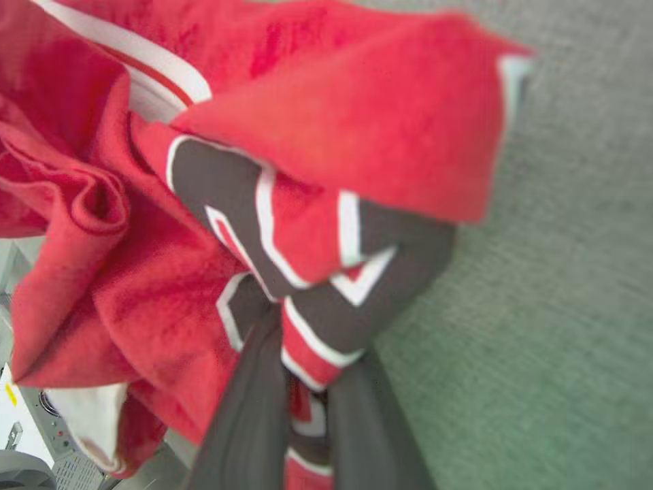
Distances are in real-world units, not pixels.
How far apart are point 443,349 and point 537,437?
0.030 meters

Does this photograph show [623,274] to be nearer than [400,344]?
Yes

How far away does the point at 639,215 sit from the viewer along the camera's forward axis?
0.250 feet

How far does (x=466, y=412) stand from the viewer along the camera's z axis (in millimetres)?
93

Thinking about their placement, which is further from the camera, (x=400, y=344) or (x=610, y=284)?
(x=400, y=344)

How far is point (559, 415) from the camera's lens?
0.084 m

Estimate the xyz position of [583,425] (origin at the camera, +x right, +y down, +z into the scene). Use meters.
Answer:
(0.062, 0.044, 0.082)

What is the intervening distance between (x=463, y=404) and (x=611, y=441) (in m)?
0.033

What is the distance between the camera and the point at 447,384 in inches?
3.74

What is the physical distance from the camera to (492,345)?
0.090 meters

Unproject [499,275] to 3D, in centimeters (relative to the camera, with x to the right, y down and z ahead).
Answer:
(4.4, 0.8, 8.8)

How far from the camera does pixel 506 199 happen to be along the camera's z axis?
0.087 m

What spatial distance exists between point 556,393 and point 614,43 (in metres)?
0.084

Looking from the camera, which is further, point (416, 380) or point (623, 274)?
point (416, 380)

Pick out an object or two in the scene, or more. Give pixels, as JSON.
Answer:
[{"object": "garment", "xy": [346, 122]}]

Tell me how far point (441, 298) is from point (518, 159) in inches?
1.60

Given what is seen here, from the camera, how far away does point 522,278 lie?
0.086 meters

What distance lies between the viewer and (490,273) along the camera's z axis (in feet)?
0.291
